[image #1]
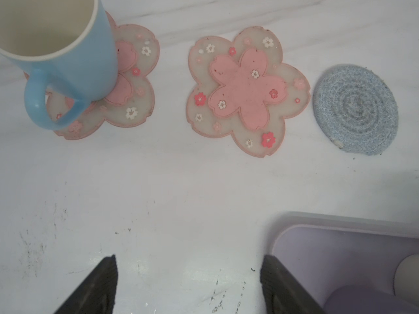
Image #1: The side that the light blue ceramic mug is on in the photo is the left.
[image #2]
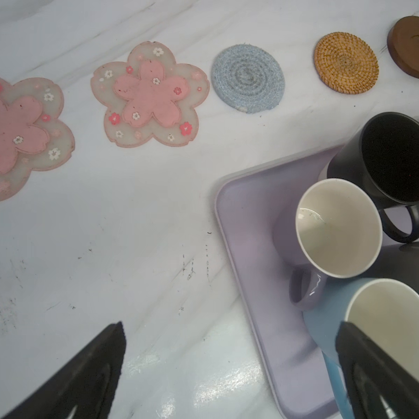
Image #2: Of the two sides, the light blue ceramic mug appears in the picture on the right.
